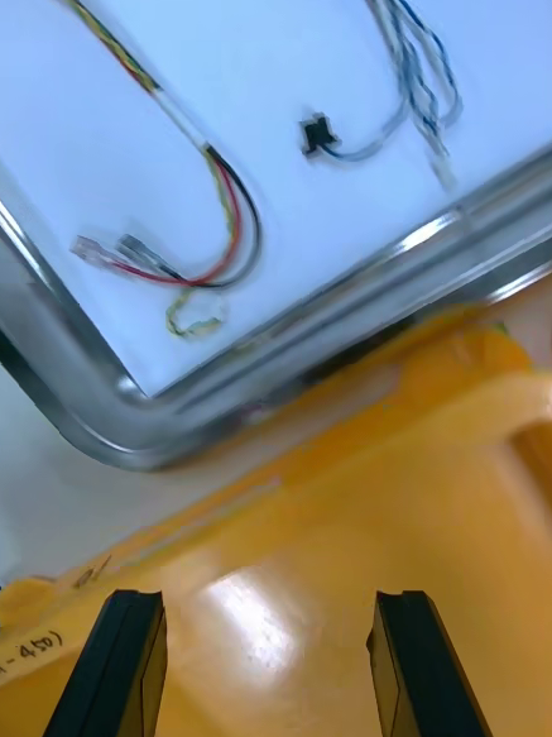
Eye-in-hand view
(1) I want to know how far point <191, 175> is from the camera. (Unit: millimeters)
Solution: 178 millimeters
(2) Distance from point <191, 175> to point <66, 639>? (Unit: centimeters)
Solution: 17.3 centimeters
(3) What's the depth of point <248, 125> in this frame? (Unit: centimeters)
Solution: 17.0 centimeters
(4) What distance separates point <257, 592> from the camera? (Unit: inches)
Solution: 9.7 inches
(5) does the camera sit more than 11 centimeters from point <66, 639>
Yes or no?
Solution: Yes
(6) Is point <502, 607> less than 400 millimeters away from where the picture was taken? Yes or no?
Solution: Yes
